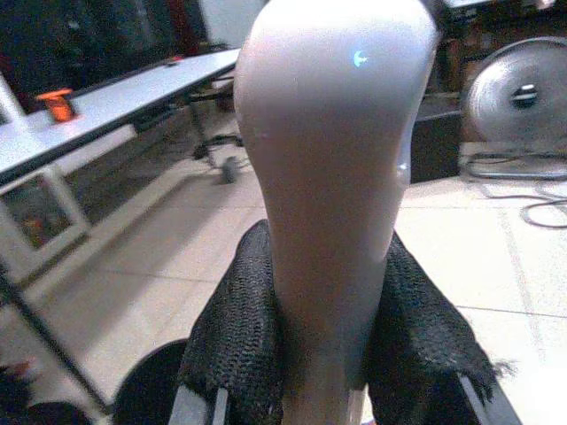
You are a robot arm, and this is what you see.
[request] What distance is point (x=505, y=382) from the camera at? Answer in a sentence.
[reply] The camera sees point (x=505, y=382) at a depth of 0.786 meters.
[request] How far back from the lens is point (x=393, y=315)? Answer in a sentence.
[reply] Point (x=393, y=315) lies at roughly 0.065 meters from the camera.
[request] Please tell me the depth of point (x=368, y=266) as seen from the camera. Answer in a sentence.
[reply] As far as I can tell, point (x=368, y=266) is 0.056 meters from the camera.
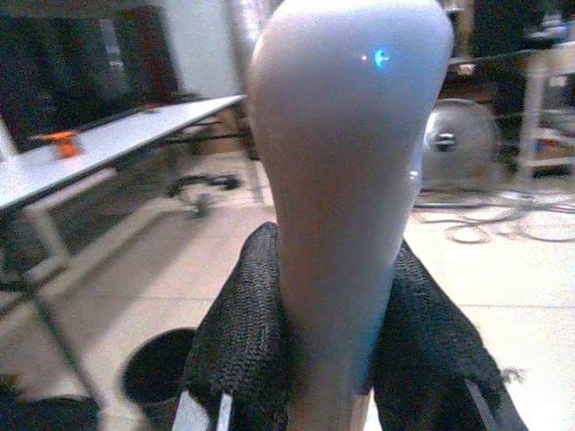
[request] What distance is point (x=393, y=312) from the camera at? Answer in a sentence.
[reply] The camera sees point (x=393, y=312) at a depth of 0.067 meters.
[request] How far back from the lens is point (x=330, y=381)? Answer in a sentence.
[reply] Point (x=330, y=381) lies at roughly 0.068 meters from the camera.
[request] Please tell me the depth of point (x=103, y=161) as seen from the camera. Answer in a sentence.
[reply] As far as I can tell, point (x=103, y=161) is 1.005 meters from the camera.
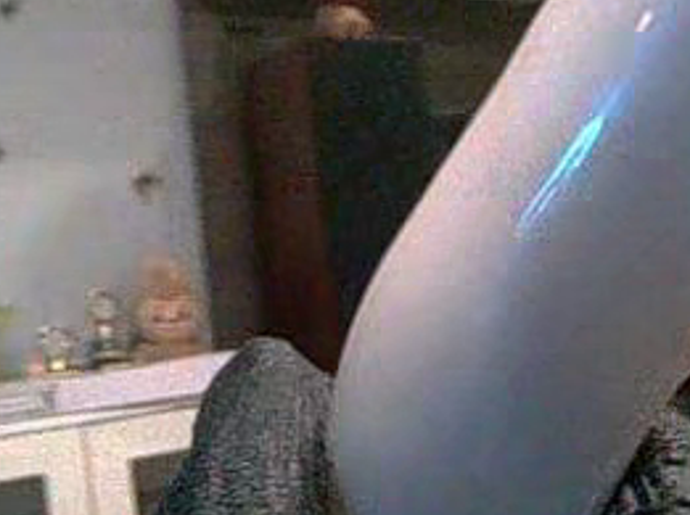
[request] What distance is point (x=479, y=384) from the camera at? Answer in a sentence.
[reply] The camera sees point (x=479, y=384) at a depth of 0.069 meters.
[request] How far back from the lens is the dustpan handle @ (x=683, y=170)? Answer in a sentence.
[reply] The dustpan handle @ (x=683, y=170) lies at roughly 0.066 meters from the camera.
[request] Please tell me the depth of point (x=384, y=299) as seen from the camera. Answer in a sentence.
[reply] As far as I can tell, point (x=384, y=299) is 0.077 meters from the camera.
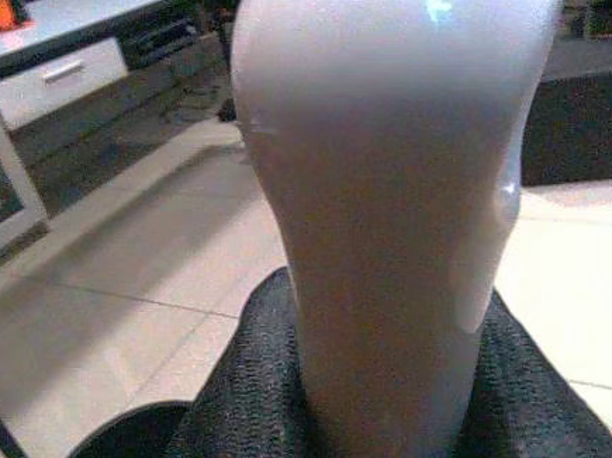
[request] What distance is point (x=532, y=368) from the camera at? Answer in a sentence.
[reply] The camera sees point (x=532, y=368) at a depth of 0.067 meters.
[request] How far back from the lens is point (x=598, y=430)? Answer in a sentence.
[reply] Point (x=598, y=430) lies at roughly 0.065 meters from the camera.
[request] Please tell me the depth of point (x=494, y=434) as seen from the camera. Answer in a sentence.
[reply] As far as I can tell, point (x=494, y=434) is 0.065 meters from the camera.
